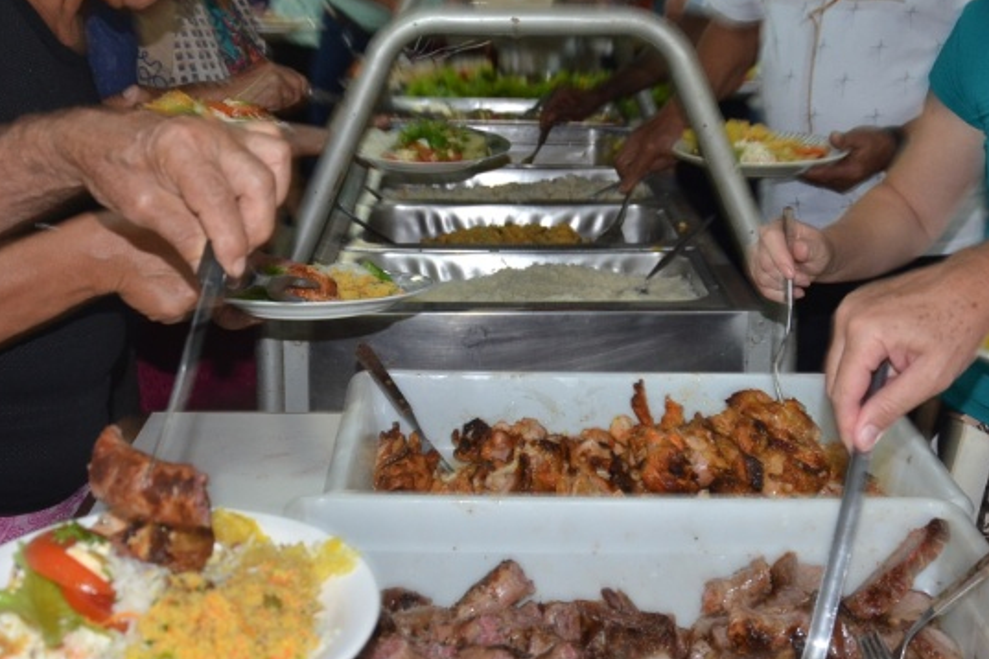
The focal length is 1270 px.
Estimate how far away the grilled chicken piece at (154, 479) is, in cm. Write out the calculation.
Opposite edges: (90, 460), (211, 522)
Physical span ≈ 11.7 cm
Apparent span = √((211 − 90)² + (522 − 460)²) = 136 px
Depth = focal length × physical span / apparent span = 1270 × 11.7 / 136 = 109.3 cm
